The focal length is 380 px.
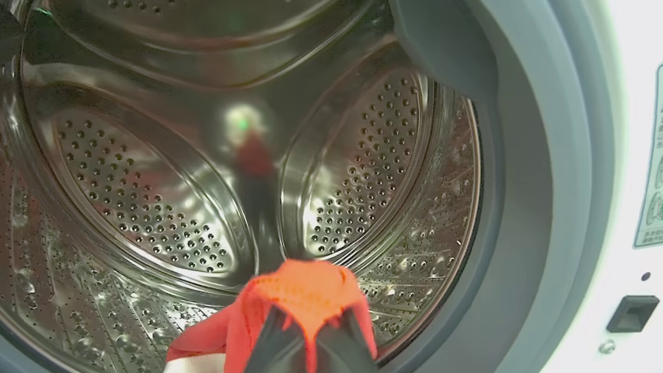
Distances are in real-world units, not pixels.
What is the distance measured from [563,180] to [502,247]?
0.04m

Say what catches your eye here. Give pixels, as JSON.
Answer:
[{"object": "steel drum", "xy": [137, 197]}]

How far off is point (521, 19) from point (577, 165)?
0.218 feet

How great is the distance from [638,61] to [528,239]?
0.08 metres

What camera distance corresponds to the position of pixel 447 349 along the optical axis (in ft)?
0.68

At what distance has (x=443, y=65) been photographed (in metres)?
0.15

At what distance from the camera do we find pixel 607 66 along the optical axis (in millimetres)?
150

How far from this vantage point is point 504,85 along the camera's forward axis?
0.490 feet

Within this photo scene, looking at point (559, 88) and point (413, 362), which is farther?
point (413, 362)

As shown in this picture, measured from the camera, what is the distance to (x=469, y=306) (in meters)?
0.20

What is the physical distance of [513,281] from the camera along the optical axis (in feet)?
0.60

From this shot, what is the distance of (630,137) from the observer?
163 millimetres

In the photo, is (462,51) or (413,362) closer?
(462,51)

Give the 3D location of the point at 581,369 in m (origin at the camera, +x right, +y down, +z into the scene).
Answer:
(0.146, 0.106, 0.206)

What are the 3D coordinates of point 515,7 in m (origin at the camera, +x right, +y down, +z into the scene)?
(0.060, -0.058, 0.132)

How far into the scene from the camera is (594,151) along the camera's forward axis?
0.16 m

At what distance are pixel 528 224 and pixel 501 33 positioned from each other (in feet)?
0.27
